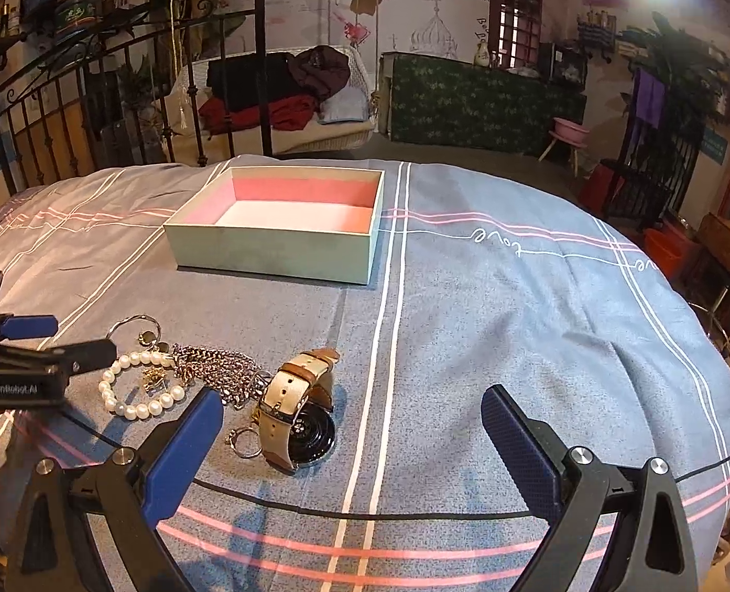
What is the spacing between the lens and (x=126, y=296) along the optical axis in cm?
25.4

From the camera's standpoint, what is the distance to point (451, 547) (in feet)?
0.37

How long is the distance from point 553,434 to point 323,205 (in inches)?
14.29

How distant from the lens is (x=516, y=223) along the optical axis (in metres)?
0.37

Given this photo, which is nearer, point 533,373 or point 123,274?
point 533,373

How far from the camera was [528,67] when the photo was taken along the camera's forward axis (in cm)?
215.9

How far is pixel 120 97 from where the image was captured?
113.3 cm

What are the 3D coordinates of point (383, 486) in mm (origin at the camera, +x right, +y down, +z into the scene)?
(11, 97, 145)

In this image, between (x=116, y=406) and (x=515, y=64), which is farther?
(x=515, y=64)

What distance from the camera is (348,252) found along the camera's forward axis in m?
0.26

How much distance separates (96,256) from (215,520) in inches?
15.06

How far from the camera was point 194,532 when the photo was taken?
0.367 ft

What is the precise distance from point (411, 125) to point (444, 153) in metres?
0.34

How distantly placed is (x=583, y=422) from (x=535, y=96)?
2.95m

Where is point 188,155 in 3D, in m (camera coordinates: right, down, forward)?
(-0.834, -0.673, 1.266)

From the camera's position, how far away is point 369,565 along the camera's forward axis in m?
0.10

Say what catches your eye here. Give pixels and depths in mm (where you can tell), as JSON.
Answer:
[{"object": "tan-strap watch", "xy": [297, 407], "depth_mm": 133}, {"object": "pearl bracelet", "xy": [112, 400]}]

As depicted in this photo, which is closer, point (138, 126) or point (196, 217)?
point (196, 217)
